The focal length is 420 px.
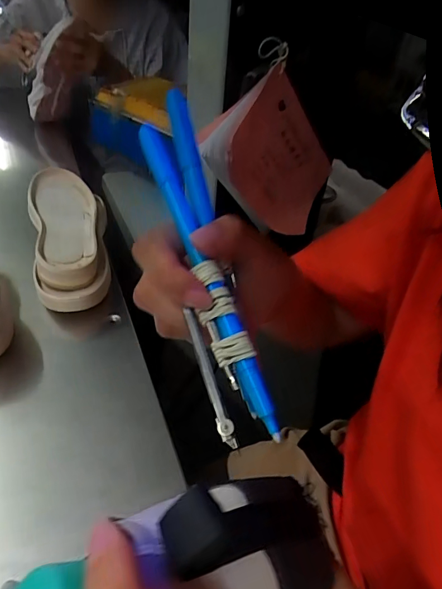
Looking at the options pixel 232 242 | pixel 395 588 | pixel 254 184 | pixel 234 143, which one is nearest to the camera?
pixel 232 242

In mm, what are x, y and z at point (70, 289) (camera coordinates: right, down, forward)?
(-182, -6, 514)

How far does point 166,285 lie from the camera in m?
0.188

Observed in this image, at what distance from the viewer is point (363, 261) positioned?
344 mm

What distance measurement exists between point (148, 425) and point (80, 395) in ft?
0.279

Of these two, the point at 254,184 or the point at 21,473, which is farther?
the point at 254,184

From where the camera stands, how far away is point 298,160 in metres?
0.524

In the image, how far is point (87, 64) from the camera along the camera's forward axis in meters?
0.916

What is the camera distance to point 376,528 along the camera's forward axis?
1.142ft

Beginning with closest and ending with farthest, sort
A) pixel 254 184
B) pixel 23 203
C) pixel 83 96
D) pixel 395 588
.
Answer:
1. pixel 395 588
2. pixel 254 184
3. pixel 83 96
4. pixel 23 203

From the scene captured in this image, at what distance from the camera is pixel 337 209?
0.960m

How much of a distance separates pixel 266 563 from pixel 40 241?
0.490 metres

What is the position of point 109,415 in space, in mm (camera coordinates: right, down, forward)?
(-110, 120, 420)

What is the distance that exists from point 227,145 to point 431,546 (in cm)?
38.3

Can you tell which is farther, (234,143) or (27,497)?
(234,143)

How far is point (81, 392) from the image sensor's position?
0.445 m

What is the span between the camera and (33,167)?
42.55 inches

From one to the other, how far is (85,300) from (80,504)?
22.9cm

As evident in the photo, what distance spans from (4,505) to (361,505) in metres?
0.302

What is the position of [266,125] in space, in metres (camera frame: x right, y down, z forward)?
(0.049, -0.182, 0.458)

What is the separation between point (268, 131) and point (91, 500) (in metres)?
0.402

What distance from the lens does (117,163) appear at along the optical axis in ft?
3.760

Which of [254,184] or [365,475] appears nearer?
[365,475]
